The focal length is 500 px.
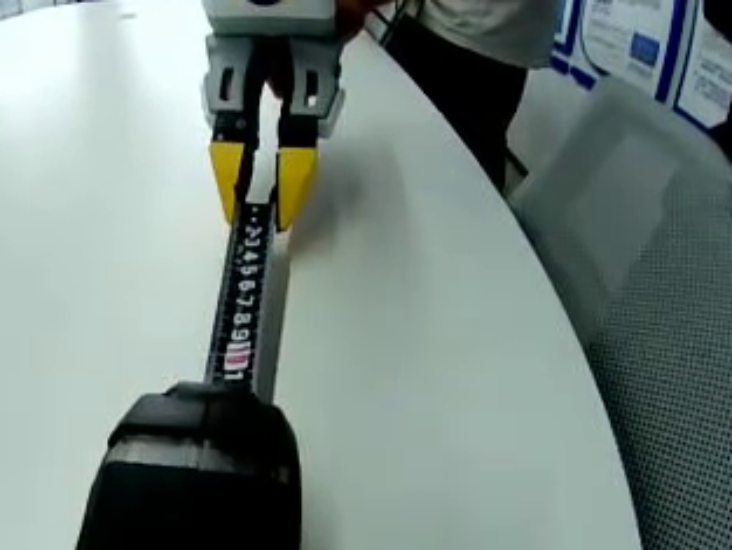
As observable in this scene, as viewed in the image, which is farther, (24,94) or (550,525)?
(24,94)

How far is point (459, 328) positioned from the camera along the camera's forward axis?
0.271m

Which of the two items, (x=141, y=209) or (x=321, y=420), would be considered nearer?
(x=321, y=420)

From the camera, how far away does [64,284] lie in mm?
228

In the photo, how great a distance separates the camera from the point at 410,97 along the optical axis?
0.649 meters

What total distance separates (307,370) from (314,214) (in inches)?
5.53

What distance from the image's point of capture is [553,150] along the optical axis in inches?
16.22

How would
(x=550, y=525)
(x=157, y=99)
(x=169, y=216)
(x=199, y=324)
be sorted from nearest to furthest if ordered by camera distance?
(x=550, y=525) → (x=199, y=324) → (x=169, y=216) → (x=157, y=99)

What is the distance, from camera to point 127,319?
0.218 m

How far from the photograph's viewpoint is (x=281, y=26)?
0.903 ft

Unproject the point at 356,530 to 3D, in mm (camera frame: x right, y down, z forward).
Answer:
(1, 91, 164)

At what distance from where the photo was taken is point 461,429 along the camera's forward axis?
0.707 ft

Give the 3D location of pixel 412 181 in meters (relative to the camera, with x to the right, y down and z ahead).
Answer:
(0.042, -0.079, 0.414)

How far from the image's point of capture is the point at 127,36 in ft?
2.728

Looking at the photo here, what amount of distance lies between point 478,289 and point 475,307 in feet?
0.064

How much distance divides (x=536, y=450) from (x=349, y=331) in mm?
110

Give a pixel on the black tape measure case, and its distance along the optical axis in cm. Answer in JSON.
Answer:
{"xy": [190, 539], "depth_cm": 7.2}

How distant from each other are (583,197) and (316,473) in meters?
0.316
